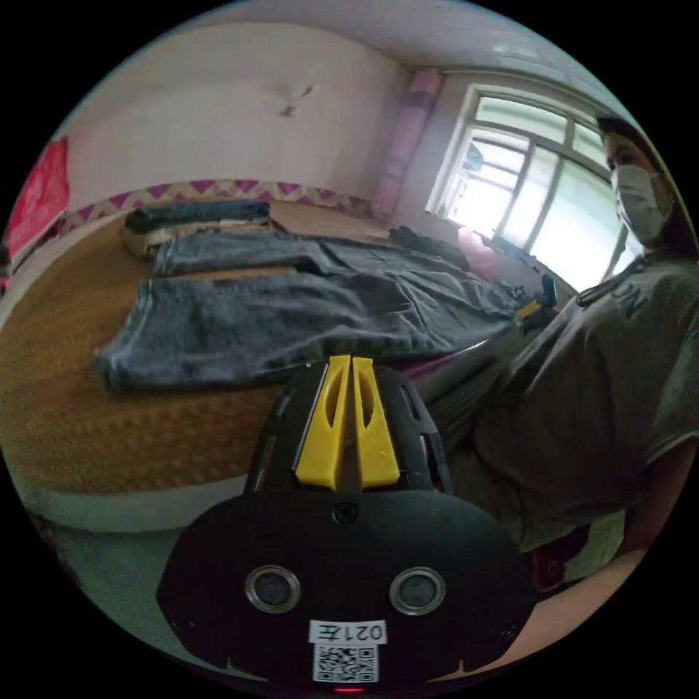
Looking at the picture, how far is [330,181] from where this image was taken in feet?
5.839

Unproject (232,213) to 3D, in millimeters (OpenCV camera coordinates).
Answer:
(-347, -403, 444)

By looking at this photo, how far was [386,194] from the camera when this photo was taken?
1886mm

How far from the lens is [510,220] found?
1.259 metres

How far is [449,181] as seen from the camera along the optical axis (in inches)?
59.79

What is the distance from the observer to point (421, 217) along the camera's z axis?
6.050ft

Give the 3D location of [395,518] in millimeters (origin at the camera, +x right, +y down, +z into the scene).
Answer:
(11, 44, 45)

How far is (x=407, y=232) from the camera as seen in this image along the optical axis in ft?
3.396

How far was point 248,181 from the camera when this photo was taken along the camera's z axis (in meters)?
1.374

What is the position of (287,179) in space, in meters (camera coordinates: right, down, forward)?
(-0.667, -1.766, 1.560)

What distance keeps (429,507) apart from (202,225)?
2.052 ft

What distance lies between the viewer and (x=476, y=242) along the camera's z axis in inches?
47.85

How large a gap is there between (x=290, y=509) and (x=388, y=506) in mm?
28

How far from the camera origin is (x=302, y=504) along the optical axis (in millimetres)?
48
